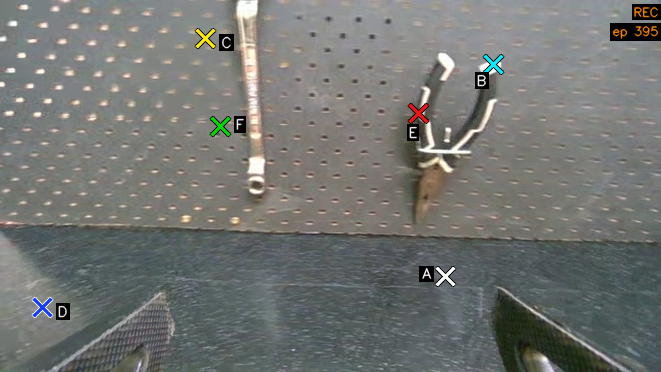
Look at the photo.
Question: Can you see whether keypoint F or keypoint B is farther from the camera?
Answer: keypoint F

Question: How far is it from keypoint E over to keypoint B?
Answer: about 6.4 cm

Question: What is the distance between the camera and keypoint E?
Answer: about 28.3 cm

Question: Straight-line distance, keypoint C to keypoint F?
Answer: about 7.8 cm

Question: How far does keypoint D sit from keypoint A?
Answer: about 34.4 cm

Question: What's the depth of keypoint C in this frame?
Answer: about 29.3 cm

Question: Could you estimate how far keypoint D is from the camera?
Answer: about 26.8 cm

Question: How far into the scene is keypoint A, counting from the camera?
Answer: about 31.2 cm

